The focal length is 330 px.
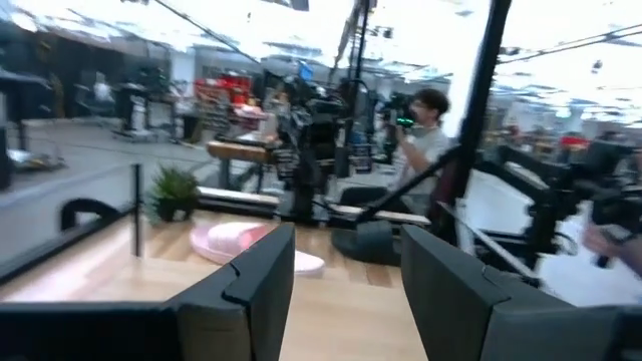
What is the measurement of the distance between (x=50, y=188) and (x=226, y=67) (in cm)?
272.6

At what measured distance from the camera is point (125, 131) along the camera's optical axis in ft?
17.42

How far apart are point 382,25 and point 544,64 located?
2153 mm

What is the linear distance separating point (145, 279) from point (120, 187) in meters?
3.66

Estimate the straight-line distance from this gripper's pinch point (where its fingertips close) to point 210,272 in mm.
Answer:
393

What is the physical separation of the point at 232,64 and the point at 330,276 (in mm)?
4843

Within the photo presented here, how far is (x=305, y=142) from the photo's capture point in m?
0.70

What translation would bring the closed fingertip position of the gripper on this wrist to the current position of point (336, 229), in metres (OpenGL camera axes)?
(0.020, -0.084, -0.621)

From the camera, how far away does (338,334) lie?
36.2cm

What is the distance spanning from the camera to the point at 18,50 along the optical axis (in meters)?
3.50

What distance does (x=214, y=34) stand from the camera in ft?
15.61

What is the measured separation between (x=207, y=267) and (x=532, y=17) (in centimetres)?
509.5

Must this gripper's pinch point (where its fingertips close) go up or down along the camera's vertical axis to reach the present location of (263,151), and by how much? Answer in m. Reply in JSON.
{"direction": "up", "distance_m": 0.198}

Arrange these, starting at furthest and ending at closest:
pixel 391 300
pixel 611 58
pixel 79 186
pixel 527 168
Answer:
1. pixel 611 58
2. pixel 79 186
3. pixel 527 168
4. pixel 391 300

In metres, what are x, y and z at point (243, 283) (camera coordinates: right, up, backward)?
(-0.016, -0.020, -0.066)

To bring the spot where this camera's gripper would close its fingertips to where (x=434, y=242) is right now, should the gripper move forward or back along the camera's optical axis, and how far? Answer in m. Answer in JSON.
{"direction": "back", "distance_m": 0.021}

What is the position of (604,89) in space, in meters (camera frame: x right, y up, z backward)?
(3.536, 1.176, -4.038)

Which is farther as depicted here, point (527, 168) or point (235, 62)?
point (235, 62)

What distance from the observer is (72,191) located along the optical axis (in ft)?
10.49

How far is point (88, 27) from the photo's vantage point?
433.2 centimetres

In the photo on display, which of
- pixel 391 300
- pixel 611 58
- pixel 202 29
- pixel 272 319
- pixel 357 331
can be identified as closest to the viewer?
pixel 272 319

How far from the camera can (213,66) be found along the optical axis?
4857mm

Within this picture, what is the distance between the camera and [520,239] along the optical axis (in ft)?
2.76

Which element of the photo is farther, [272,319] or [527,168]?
[527,168]

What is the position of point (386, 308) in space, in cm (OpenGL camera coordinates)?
(8.2, -16.2, -42.0)

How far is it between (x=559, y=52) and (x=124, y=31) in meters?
6.02

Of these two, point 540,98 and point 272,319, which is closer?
point 272,319
